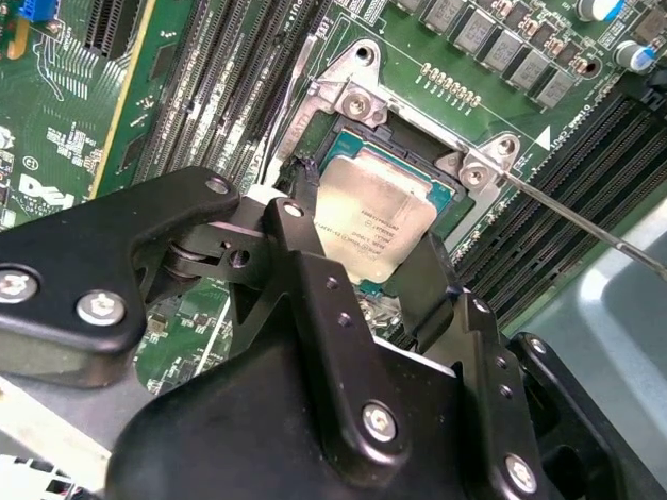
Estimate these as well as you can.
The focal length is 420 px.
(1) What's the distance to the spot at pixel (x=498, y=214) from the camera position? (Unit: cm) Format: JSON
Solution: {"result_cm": 15.5}
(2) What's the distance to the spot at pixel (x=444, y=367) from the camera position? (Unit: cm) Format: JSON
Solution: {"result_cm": 9.7}
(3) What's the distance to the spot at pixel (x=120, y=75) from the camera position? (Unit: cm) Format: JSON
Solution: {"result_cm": 13.0}
